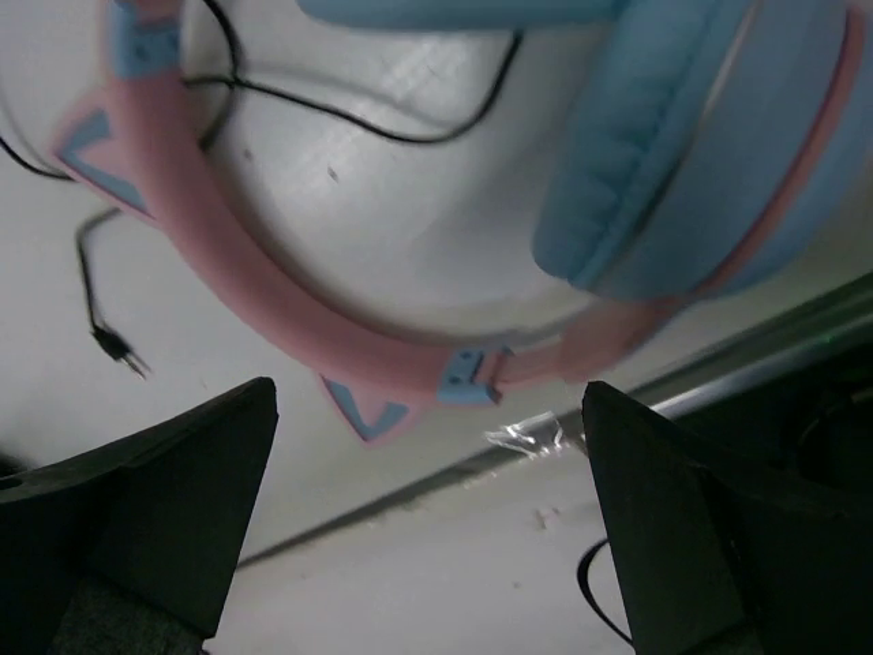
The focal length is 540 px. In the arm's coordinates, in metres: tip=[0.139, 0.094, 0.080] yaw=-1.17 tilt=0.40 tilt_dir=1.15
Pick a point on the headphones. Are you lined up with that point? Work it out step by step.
Headphones: at (719, 130)
Where the gripper would land: (485, 276)
Error right in the picture ~ 0.057 m
Error up in the picture ~ 0.075 m
Picture right, in the arm's axes = (cos(yaw), sin(yaw)) = (cos(-1.17), sin(-1.17)) = (0.390, -0.921)
Picture up, in the arm's axes = (-sin(yaw), cos(yaw)) = (0.921, 0.390)
Move = error right * picture right + error up * picture up = 0.057 * (0.390, -0.921) + 0.075 * (0.921, 0.390) = (0.091, -0.023) m
Target = tip + move = (0.139, 0.094) + (0.091, -0.023) = (0.230, 0.071) m
Distance to move = sqrt(0.091**2 + (-0.023)**2) = 0.094 m
Lined up (within 0.02 m)? 0.094 >= 0.02, so no
